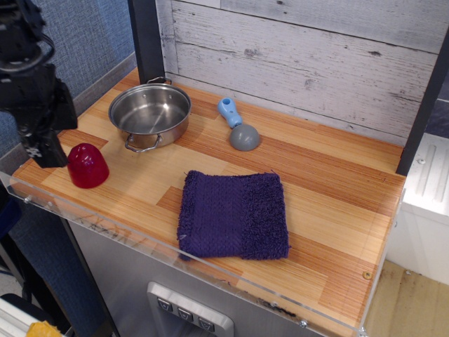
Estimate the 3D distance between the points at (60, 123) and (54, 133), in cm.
6.9
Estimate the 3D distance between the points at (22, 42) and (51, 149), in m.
0.098
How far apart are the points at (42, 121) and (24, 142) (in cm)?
2.9
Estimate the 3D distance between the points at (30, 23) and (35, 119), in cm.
8.3
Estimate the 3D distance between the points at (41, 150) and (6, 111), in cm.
4.8
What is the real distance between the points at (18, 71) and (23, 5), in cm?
5.3
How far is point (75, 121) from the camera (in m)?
0.461
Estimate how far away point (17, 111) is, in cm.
38.6
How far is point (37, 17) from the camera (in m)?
0.359
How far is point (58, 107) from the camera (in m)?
0.447
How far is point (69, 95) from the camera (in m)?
0.442
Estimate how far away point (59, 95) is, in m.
0.431
